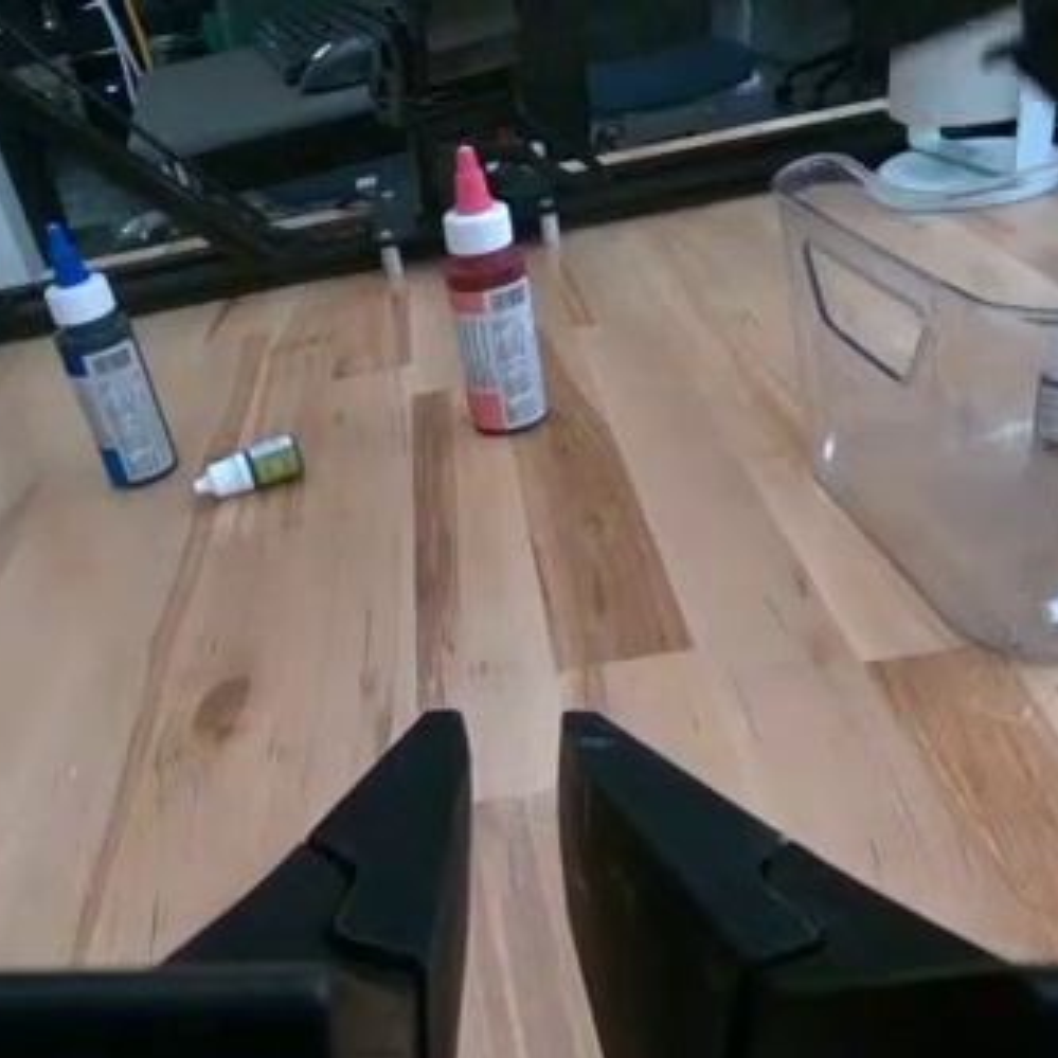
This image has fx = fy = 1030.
Query: Does dragging the blue-capped bottle at column 100, row 344 leftward take it away from the middle of the image?
Result: yes
Query: To move the view from the blue-capped bottle at column 100, row 344 over to the small bottle at column 487, row 265, should the camera pan left or right?
Result: right
